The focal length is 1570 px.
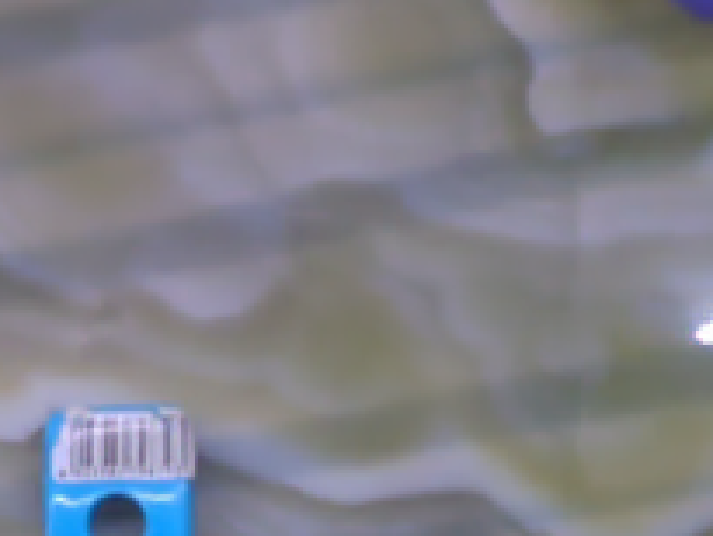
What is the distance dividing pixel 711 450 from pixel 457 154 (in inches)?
2.66

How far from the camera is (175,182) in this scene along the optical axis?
27.1 centimetres

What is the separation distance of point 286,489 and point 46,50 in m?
0.086

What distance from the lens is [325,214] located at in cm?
27.4

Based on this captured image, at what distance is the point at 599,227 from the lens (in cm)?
28.0

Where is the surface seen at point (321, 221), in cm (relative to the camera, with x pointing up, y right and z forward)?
(0.8, -0.6, 27.4)

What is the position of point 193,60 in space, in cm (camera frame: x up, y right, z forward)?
(3.5, -2.8, 27.1)

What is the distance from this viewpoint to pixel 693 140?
282mm

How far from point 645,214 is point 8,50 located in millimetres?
113

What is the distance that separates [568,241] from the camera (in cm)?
28.0

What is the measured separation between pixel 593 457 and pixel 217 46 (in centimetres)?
9.6

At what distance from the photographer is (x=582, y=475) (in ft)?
0.920

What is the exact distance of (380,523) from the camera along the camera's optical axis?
276 mm

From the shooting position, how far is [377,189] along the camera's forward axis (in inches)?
10.84

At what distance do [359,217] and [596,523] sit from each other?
6.8cm

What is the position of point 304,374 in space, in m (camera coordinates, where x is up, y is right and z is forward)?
(-0.018, -0.009, 0.274)

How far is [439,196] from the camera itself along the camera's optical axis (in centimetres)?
27.7

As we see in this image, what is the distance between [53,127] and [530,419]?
9.7cm
